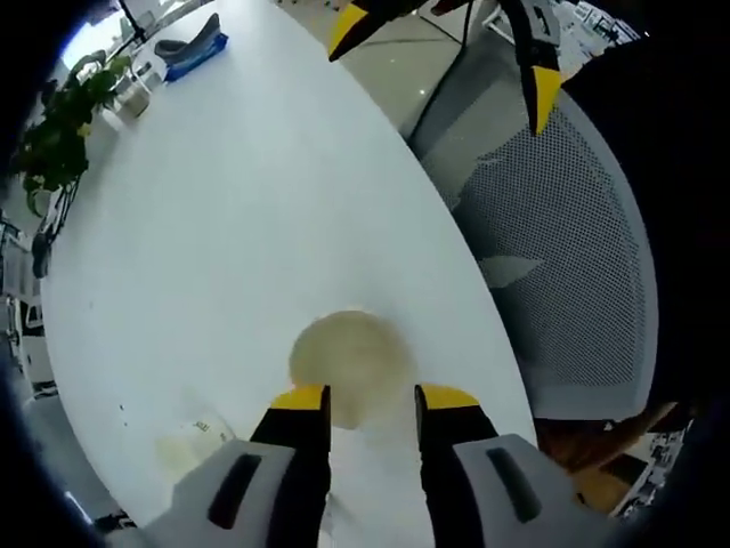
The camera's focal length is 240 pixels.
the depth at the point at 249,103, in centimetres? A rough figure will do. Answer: The camera sees the point at 249,103 at a depth of 27 cm.
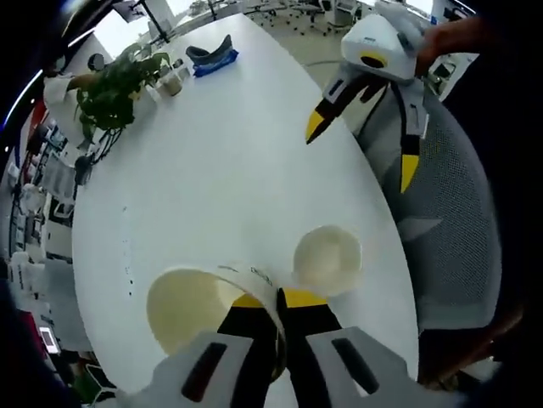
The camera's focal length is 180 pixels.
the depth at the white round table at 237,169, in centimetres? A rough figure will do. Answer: The camera sees the white round table at 237,169 at a depth of 34 cm.
